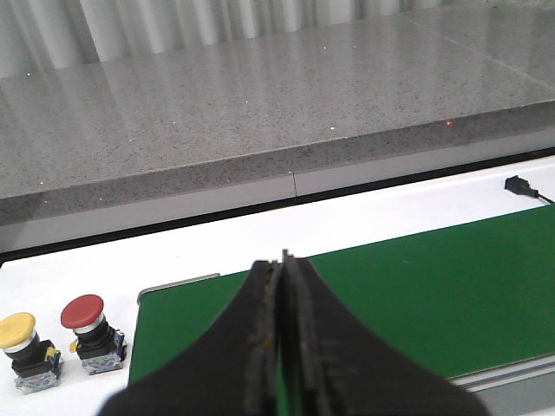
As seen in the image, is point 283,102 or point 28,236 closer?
point 28,236

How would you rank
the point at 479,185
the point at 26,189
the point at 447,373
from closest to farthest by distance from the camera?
the point at 447,373
the point at 26,189
the point at 479,185

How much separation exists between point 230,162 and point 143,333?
0.254 m

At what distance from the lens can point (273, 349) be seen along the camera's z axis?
84 millimetres

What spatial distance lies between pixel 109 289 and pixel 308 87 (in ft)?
1.449

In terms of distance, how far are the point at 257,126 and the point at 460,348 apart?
406mm

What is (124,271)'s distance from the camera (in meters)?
0.540

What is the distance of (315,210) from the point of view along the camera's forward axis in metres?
0.597

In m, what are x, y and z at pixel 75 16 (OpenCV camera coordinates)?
(-0.471, -0.400, 0.997)

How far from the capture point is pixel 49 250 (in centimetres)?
59.8

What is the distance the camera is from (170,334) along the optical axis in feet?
1.190

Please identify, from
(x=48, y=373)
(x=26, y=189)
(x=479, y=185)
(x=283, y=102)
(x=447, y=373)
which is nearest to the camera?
(x=447, y=373)

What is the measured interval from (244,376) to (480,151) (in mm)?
632

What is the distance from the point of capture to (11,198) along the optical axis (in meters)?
0.543

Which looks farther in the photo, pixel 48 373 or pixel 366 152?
pixel 366 152

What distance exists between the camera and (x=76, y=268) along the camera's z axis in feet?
1.826

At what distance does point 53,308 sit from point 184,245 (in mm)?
166

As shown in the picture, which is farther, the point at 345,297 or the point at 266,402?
the point at 345,297

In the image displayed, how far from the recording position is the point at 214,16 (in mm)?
1010

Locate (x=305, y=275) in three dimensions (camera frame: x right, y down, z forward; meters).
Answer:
(0.007, 0.021, 0.103)

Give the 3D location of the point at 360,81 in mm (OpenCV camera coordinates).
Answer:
(139, -183, 722)

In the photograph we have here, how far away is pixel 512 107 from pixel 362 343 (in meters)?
0.605

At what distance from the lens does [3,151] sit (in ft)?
2.175
